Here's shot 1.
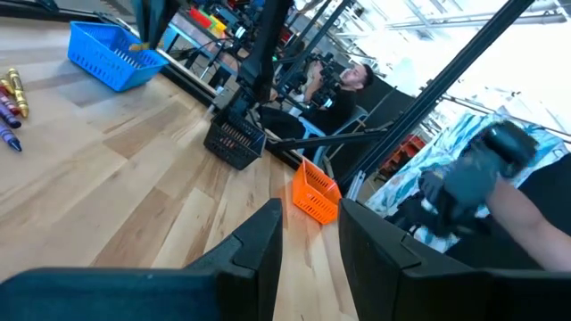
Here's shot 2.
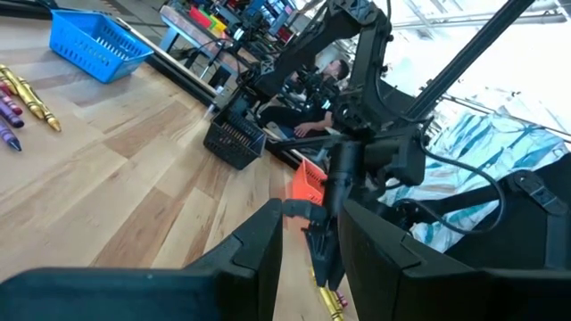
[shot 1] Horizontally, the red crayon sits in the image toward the left.
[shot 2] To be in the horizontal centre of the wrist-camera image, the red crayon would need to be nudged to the right.
